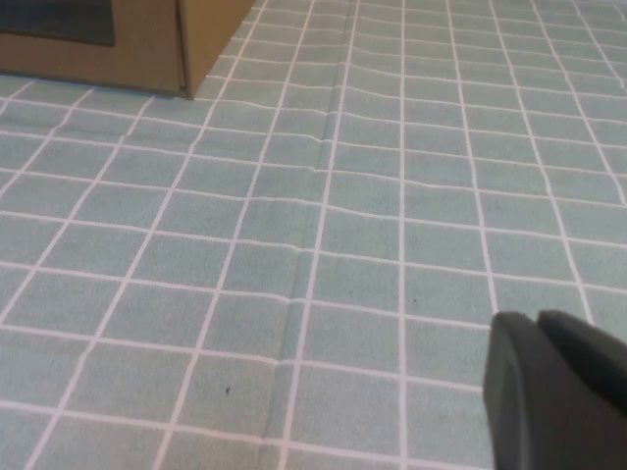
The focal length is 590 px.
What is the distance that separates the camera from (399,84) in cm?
49.6

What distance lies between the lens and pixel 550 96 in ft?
1.627

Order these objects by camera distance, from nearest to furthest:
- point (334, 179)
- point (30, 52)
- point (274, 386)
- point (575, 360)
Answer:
1. point (575, 360)
2. point (274, 386)
3. point (334, 179)
4. point (30, 52)

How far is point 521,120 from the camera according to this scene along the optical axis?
18.25 inches

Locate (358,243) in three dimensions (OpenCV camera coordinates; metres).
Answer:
(0.026, 0.005, 0.340)

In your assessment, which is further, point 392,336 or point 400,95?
point 400,95

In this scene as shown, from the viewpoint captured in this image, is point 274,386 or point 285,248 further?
point 285,248

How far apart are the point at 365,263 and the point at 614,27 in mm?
469

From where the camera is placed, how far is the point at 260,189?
1.227 feet

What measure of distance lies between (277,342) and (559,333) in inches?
7.57

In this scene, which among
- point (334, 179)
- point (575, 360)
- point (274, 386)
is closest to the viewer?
point (575, 360)

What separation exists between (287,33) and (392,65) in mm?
109

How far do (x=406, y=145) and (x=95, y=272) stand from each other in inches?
9.04

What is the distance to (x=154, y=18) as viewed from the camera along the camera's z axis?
0.415 meters

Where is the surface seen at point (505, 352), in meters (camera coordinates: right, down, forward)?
(0.034, 0.021, 0.107)

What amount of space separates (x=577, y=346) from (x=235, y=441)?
0.576 feet

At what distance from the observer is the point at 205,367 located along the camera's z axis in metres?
0.269

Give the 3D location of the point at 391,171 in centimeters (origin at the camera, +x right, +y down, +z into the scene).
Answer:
(5.3, -4.3, 39.9)

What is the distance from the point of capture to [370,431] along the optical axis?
0.250 m

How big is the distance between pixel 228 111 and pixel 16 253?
0.624 ft

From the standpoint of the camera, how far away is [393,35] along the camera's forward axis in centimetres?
57.4

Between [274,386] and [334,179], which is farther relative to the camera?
[334,179]

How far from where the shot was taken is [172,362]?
0.270 metres
